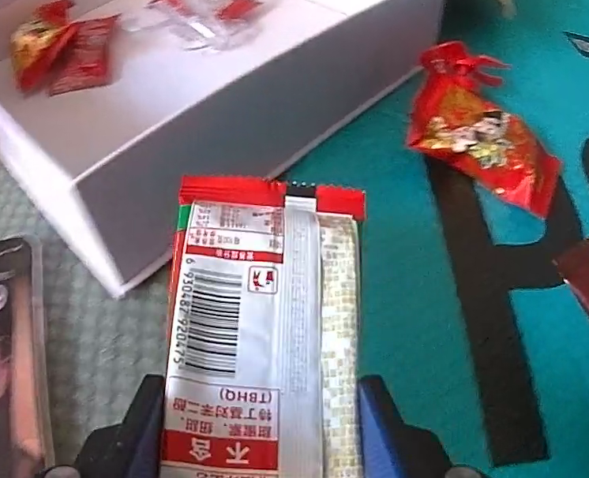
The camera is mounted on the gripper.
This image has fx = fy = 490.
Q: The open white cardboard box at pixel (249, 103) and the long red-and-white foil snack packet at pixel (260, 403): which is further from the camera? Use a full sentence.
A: Comparing how far the open white cardboard box at pixel (249, 103) and the long red-and-white foil snack packet at pixel (260, 403) are from the camera, the farther is the open white cardboard box.
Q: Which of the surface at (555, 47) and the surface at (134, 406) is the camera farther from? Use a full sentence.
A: Depth comparison of the surface at (555, 47) and the surface at (134, 406): the farther is the surface at (555, 47).
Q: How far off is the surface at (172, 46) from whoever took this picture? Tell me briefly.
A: The surface at (172, 46) sits 268 mm from the camera.
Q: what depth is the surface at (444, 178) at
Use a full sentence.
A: Measured from the camera, the surface at (444, 178) is 214 mm away.
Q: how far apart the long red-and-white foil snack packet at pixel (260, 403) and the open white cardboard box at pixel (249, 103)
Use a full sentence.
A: The Euclidean distance from the long red-and-white foil snack packet at pixel (260, 403) to the open white cardboard box at pixel (249, 103) measures 105 mm.
